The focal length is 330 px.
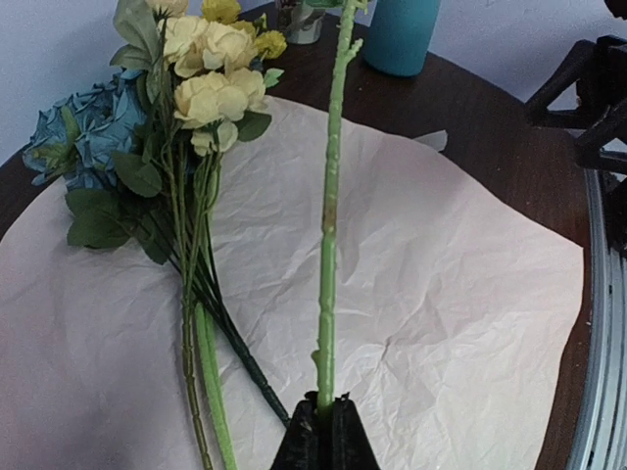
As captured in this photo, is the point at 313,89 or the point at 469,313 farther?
the point at 313,89

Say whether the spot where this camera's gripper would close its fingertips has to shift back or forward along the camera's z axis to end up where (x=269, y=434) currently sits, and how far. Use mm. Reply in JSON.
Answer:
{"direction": "forward", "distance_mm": 102}

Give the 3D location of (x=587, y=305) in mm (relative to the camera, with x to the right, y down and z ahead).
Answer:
(309, 70, 295)

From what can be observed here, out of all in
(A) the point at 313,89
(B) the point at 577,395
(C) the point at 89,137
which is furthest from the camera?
(A) the point at 313,89

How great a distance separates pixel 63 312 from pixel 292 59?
437 millimetres

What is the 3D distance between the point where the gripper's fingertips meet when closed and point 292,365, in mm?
133

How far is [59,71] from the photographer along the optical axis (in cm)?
29.3

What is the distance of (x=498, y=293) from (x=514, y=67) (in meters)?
0.496

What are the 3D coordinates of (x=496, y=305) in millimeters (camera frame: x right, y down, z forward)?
(157, 55, 267)

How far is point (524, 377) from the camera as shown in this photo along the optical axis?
24.2 centimetres

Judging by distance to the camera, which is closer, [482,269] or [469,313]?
[469,313]

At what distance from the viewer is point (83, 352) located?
198mm

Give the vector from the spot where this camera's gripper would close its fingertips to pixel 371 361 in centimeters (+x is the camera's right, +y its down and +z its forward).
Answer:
(3.5, 3.3, 13.5)

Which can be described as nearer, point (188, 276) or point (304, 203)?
point (188, 276)

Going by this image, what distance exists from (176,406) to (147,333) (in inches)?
2.33

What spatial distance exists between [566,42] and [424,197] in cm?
48.4

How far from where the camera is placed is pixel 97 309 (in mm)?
217

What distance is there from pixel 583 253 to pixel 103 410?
0.531m

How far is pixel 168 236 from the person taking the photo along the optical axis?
242 mm

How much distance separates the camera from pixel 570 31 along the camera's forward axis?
1.274 feet

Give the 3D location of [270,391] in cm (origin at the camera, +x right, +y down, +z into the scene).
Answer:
(-3.5, 9.8, 20.4)

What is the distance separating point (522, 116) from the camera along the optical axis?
0.480m

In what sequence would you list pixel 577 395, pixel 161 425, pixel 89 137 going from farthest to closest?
pixel 577 395, pixel 89 137, pixel 161 425

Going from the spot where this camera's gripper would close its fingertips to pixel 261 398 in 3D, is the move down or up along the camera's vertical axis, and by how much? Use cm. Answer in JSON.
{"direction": "down", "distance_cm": 5.3}

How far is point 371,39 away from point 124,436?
0.549 metres

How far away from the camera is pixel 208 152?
0.226 meters

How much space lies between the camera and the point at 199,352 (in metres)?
0.210
